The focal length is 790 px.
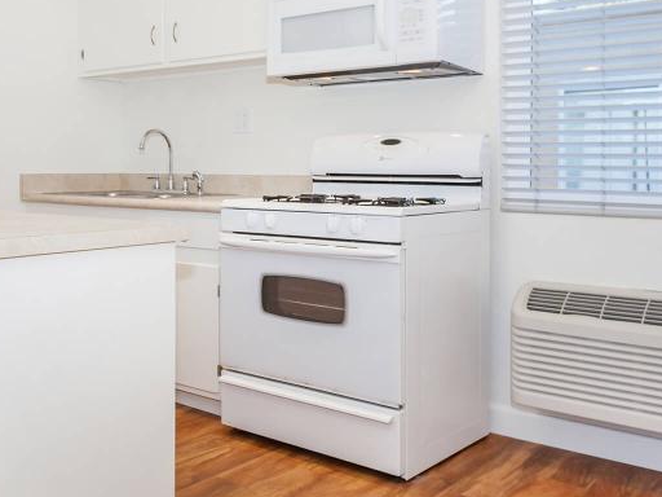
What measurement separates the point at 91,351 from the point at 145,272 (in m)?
0.22

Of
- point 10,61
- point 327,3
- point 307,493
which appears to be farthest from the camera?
point 10,61

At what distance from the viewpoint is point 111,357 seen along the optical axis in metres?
1.74

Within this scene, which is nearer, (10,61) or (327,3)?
(327,3)

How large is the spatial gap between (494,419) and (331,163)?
3.90 feet

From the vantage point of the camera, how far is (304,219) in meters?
2.78

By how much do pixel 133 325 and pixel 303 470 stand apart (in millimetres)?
1166

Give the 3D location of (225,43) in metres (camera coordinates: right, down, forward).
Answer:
(-0.48, -0.93, 3.48)

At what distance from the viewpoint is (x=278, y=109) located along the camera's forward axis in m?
3.75

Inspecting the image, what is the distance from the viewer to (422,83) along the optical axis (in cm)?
331

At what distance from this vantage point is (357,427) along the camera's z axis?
2.71 metres

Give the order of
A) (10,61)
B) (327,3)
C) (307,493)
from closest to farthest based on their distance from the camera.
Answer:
(307,493) < (327,3) < (10,61)

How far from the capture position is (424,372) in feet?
8.98

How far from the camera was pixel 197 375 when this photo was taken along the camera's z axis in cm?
327

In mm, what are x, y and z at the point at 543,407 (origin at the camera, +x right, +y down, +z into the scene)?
(715, 533, 2938)

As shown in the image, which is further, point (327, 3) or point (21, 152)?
point (21, 152)

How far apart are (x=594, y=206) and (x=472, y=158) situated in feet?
1.49

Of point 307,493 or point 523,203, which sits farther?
point 523,203

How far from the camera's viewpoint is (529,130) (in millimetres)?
3127

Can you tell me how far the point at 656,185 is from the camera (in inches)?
114

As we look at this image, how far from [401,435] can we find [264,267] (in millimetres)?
733

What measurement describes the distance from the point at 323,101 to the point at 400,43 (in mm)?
768

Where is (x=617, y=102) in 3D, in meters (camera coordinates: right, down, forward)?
(1.00, -0.53, 2.95)
